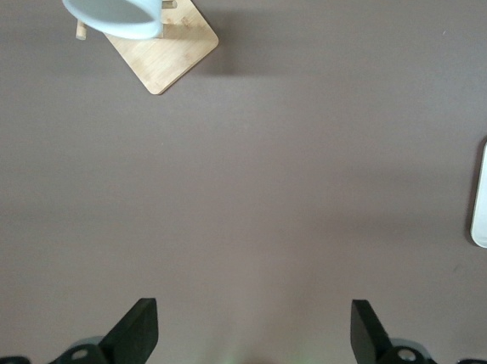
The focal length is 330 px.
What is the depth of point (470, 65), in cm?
57.4
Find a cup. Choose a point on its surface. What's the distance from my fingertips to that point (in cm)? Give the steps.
Where the fingertips would meet: pixel (253, 317), depth ≈ 16.4 cm
Cup: pixel (116, 15), depth ≈ 35.6 cm
Forward = object depth − fingertip depth = 35.6 − 16.4 = 19.2 cm
Right of the fingertips ≈ -16.3 cm
Down from the fingertips ≈ -25.6 cm
Total distance = √(forward² + right² + down²) = √(19.2² + (-16.3)² + (-25.6)²) = 35.9 cm
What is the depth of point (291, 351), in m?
0.704
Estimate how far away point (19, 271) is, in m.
0.707
